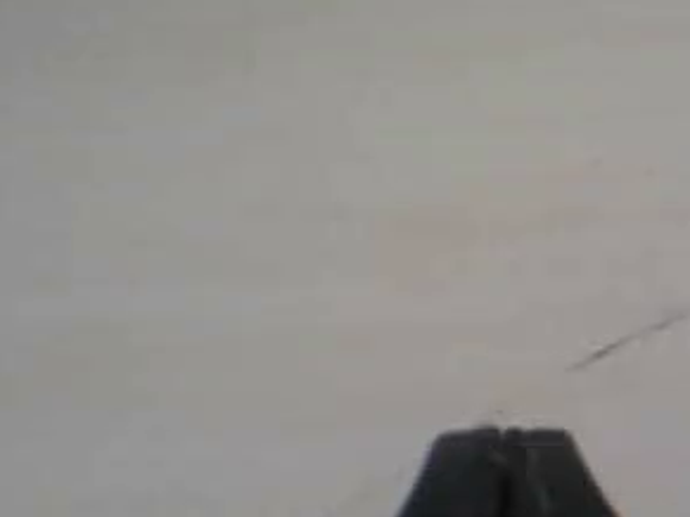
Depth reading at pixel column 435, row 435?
35.9 cm
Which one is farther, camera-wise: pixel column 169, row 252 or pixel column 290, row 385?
pixel column 169, row 252
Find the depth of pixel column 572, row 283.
40.2 cm
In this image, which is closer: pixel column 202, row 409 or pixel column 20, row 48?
pixel column 202, row 409
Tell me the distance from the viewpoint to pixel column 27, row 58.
61.3 cm
